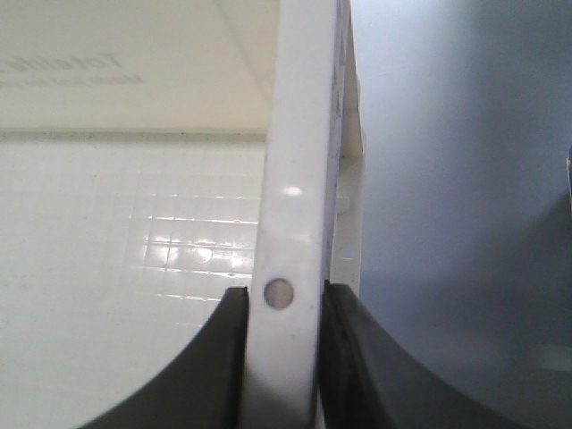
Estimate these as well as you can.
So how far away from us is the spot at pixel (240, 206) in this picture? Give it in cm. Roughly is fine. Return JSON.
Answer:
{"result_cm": 48}
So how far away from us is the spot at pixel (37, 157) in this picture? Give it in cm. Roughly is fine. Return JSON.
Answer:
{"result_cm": 74}
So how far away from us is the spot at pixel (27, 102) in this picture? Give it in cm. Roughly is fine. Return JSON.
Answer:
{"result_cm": 45}
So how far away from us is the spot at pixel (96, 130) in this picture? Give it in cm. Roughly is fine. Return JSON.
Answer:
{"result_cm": 64}
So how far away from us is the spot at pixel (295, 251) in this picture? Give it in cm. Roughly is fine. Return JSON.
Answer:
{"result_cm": 9}
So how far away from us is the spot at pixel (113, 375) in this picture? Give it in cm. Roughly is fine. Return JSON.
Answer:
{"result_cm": 46}
